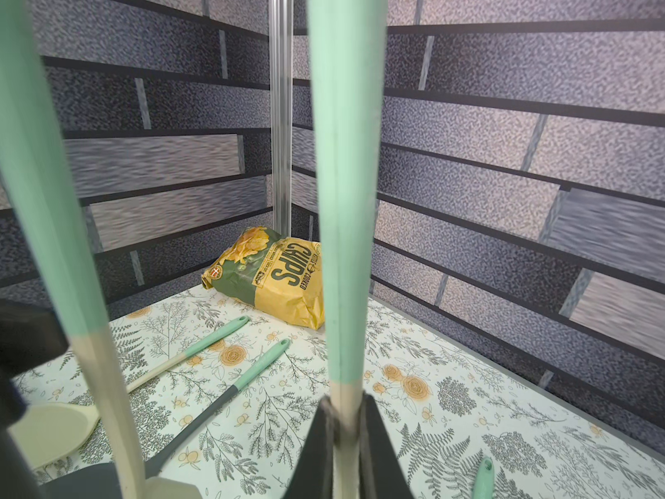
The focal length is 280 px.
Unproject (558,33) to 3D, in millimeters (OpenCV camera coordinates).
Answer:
(283, -252, 340)

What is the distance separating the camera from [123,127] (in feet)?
1.49

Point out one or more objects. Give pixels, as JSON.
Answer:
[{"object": "spatula", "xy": [346, 216]}]

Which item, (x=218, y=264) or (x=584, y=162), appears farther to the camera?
(x=218, y=264)

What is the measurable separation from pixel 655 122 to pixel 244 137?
2.148 ft

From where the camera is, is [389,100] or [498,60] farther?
[389,100]

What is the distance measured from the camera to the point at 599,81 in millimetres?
329

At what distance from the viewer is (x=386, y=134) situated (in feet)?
1.71

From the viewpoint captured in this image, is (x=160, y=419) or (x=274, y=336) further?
(x=274, y=336)

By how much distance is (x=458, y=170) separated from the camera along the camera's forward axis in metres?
0.46

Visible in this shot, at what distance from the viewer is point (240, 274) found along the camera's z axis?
51.5cm

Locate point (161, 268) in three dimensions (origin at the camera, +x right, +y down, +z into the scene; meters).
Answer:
(-0.347, 0.036, 0.578)

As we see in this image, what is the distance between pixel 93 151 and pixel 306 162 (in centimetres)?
38.7

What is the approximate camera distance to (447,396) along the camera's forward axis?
1.359 feet

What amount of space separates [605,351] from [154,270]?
78.4 centimetres

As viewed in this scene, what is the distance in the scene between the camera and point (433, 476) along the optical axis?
32.2 cm

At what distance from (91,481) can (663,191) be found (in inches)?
27.23

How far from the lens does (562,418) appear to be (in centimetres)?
39.7
